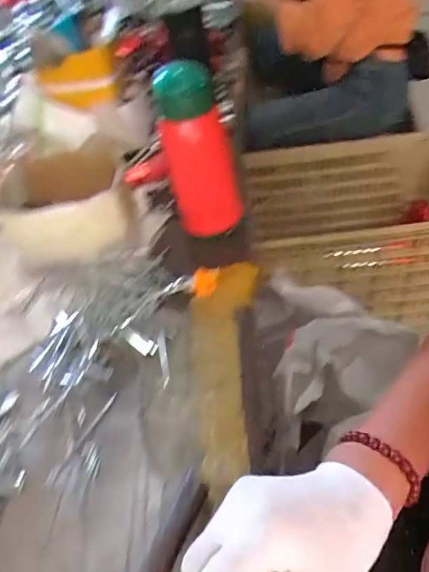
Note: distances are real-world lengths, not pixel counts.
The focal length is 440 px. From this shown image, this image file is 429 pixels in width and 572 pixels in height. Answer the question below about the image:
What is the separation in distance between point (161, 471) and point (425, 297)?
966 millimetres

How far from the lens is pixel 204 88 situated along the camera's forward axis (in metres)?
0.458

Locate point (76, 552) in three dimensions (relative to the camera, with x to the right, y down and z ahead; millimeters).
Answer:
(-104, 201, 330)

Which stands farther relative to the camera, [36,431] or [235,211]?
[235,211]

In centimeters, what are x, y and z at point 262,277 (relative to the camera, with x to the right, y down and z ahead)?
(11.7, -2.2, 105.9)

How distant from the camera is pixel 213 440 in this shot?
37.4 centimetres

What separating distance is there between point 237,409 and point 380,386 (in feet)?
1.329

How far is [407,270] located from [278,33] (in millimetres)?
942

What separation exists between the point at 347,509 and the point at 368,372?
483 mm

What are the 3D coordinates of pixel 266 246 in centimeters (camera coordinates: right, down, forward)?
(11.2, -8.5, 94.4)

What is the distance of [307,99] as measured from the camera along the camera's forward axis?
4.165 feet

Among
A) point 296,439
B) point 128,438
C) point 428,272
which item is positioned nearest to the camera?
point 128,438

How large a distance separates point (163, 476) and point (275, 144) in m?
1.182

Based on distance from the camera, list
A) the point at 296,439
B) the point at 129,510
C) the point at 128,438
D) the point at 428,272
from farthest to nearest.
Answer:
the point at 428,272 > the point at 296,439 > the point at 128,438 > the point at 129,510

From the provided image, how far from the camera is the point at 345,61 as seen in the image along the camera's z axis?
1.278 m

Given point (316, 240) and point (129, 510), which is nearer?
point (129, 510)

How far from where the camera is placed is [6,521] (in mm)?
347

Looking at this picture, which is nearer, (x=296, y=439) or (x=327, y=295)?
(x=296, y=439)

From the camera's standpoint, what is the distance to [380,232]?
0.949 m

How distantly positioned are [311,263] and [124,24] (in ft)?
3.977

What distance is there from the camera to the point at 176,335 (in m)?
0.468

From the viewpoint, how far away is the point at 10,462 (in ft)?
1.228

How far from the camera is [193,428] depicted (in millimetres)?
384
